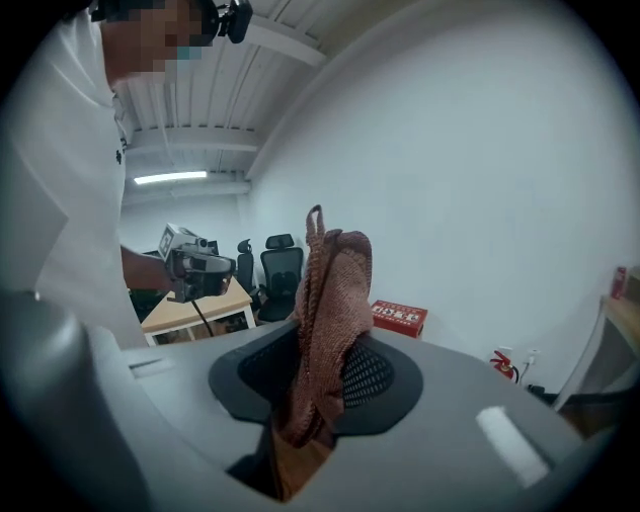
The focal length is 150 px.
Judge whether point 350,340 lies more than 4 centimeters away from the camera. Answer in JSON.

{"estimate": true}

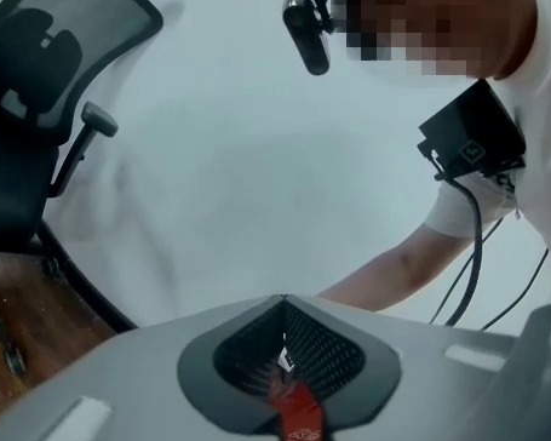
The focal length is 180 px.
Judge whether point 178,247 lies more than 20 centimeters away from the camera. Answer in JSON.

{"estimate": true}

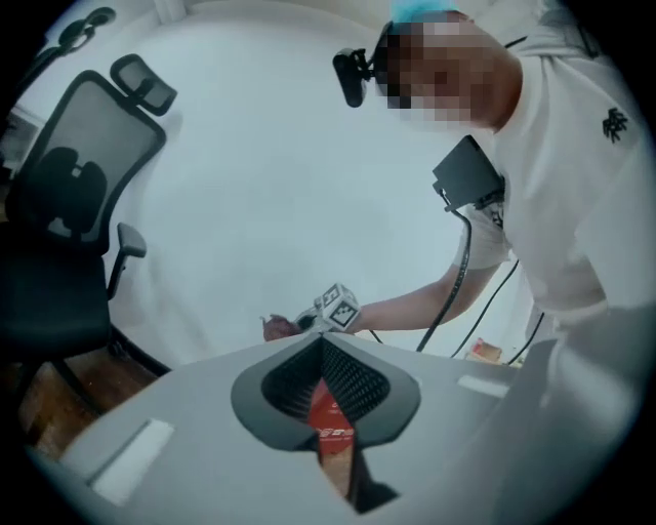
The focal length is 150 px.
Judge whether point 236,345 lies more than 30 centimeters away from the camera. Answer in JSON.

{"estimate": true}

